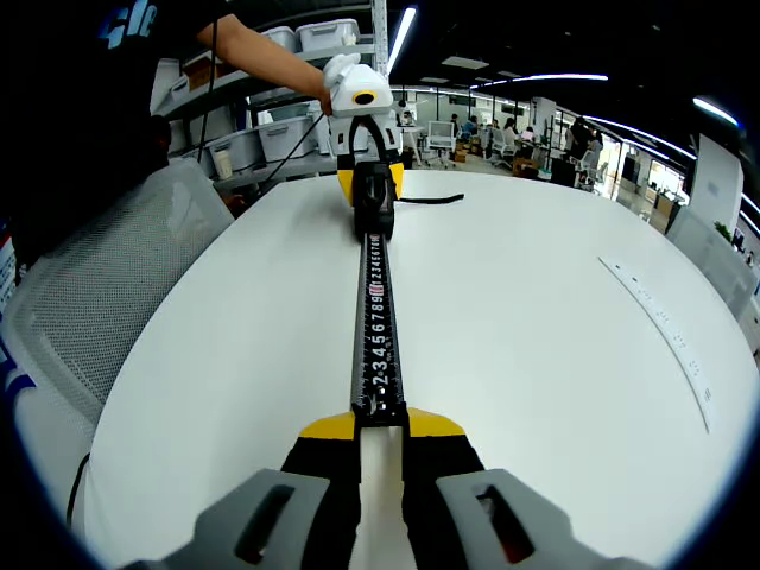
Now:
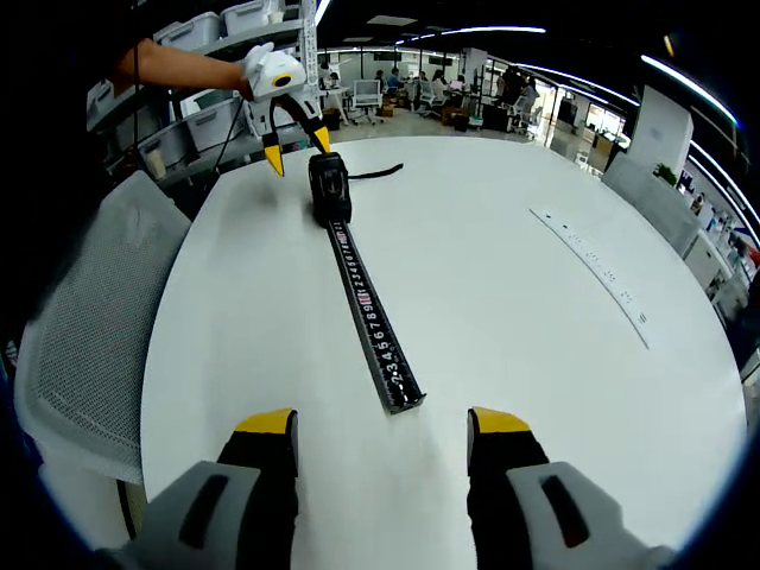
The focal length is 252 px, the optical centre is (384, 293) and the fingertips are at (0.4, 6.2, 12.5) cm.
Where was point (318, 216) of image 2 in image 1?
[357, 229]
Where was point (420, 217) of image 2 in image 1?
[475, 248]
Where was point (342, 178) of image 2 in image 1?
[386, 187]
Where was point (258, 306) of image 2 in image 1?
[263, 310]
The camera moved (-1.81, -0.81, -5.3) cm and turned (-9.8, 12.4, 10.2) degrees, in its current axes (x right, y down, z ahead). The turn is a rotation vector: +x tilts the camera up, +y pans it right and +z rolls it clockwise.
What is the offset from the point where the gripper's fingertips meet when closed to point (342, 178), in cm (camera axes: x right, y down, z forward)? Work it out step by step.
In image 1: (386, 187)
Lens distortion: too large to triangulate
Depth ≈ 27.9 cm
Right of the camera ≈ -5.0 cm
Down from the camera ≈ -13.9 cm
From the fingertips = (right, down, depth) - fingertips = (-5.0, -13.9, 27.9) - (0.4, 6.2, 12.5) = (-5.4, -20.1, 15.4) cm
Between the fingers? no
